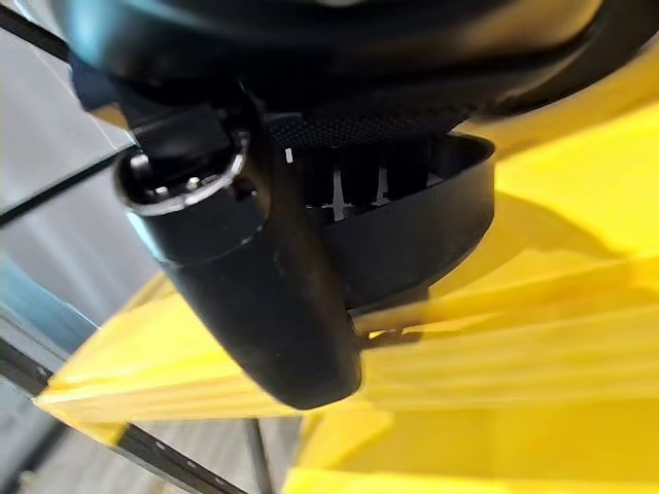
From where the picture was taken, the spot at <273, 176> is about 58 mm away.
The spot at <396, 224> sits 78 mm from the camera.
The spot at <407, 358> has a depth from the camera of 110 mm.
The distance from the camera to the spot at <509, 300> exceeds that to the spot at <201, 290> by 34 mm.
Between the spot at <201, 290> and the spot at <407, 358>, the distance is 77 mm.
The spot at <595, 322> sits 89 mm from the camera.
